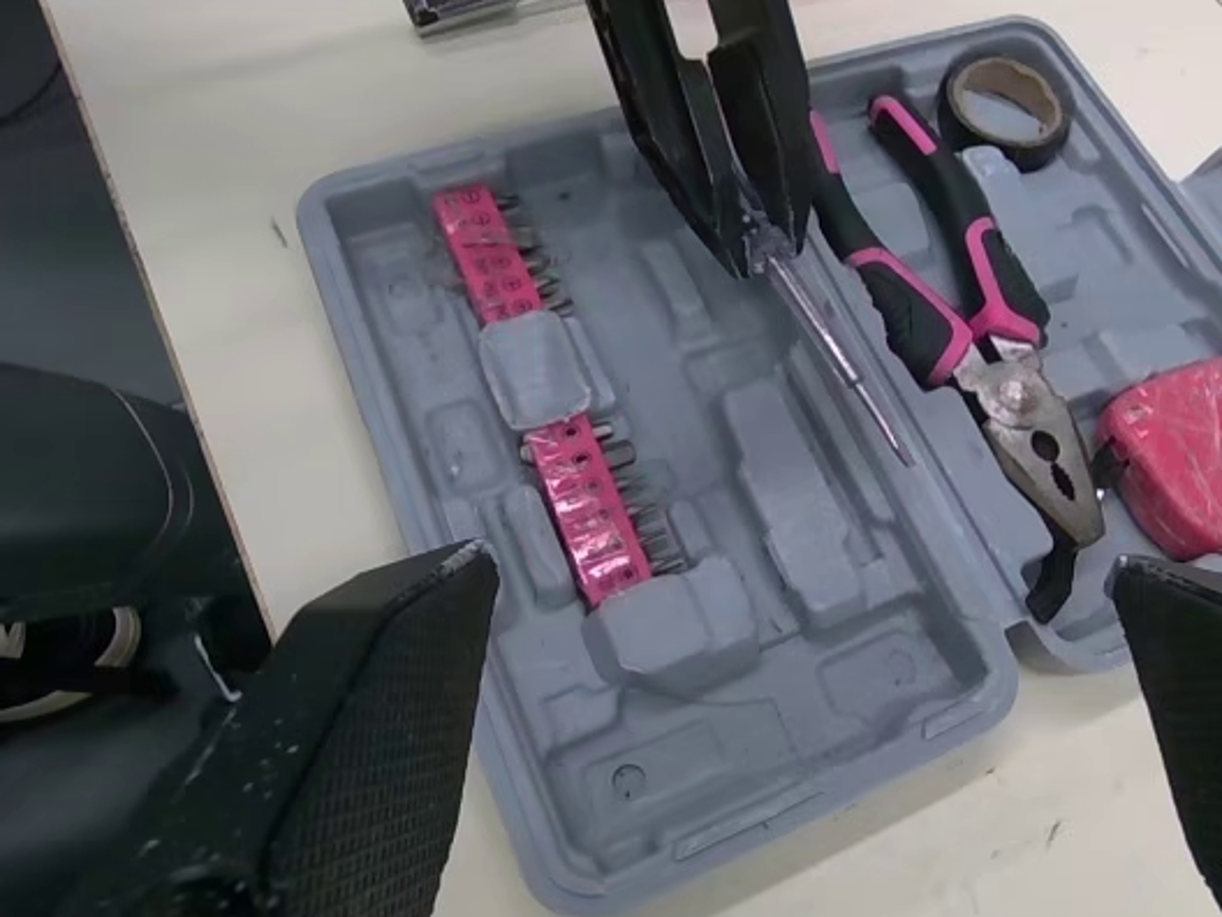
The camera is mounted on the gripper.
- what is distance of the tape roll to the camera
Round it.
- 29 centimeters.
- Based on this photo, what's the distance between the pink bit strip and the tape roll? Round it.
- Roughly 20 centimeters.
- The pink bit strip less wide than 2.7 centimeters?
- yes
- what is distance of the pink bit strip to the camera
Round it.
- I'd say 22 centimeters.
